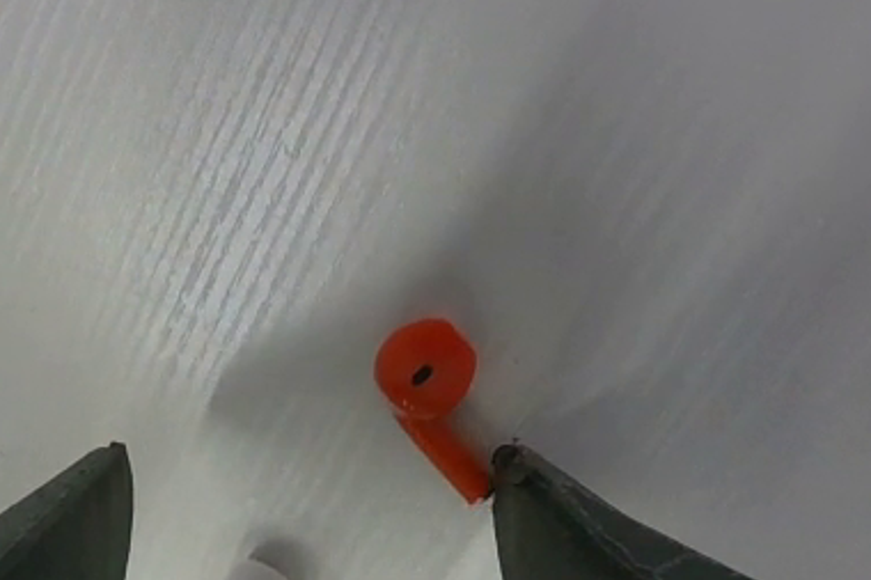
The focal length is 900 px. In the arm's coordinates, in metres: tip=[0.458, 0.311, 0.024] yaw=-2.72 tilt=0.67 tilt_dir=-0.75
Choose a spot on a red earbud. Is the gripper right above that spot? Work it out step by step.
Red earbud: pixel (422, 361)
Going straight down, the gripper lands at: (331, 439)
Offset right in the image ≈ 0.018 m
Offset up in the image ≈ 0.017 m
Image right, in the arm's axes = (cos(yaw), sin(yaw)) = (cos(-2.72), sin(-2.72)) = (-0.912, -0.409)
Image up, in the arm's axes = (-sin(yaw), cos(yaw)) = (0.409, -0.912)
Move = offset right * image right + offset up * image up = 0.018 * (-0.912, -0.409) + 0.017 * (0.409, -0.912) = (-0.009, -0.023) m
Goal = tip + move = (0.458, 0.311) + (-0.009, -0.023) = (0.449, 0.288) m
Length of the move = sqrt((-0.009)^2 + (-0.023)^2) = 0.025 m
Lined up (within 0.02 m)? 0.025 >= 0.02, so no
